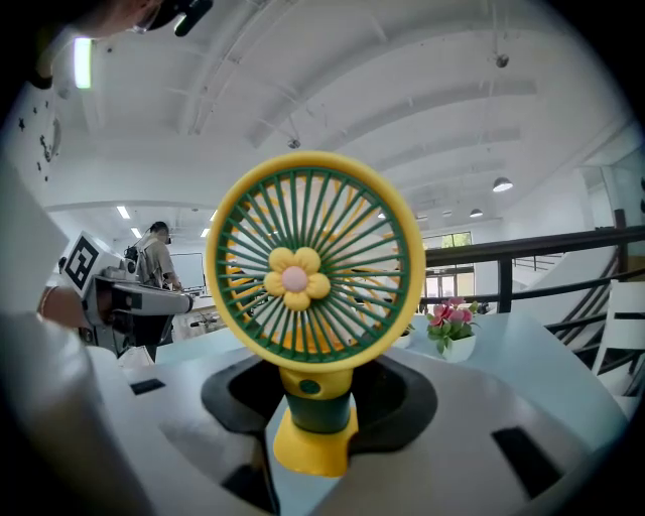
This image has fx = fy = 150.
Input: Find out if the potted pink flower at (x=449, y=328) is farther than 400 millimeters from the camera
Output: no
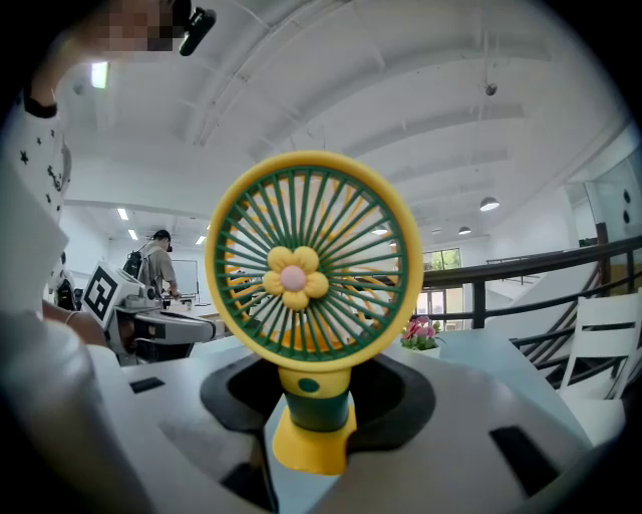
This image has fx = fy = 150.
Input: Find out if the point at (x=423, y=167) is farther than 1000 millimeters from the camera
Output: yes
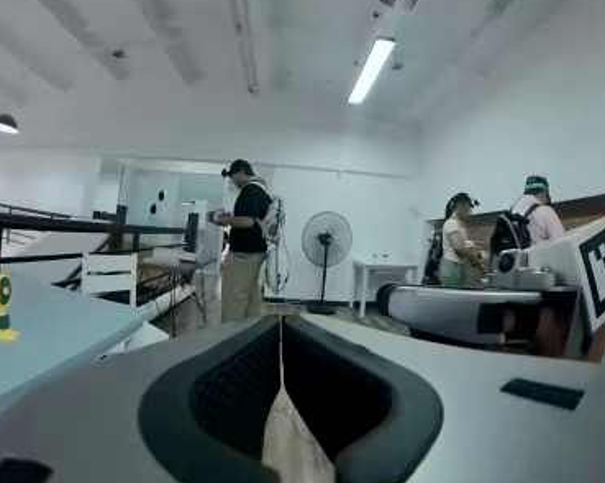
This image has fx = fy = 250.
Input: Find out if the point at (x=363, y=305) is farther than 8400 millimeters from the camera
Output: no
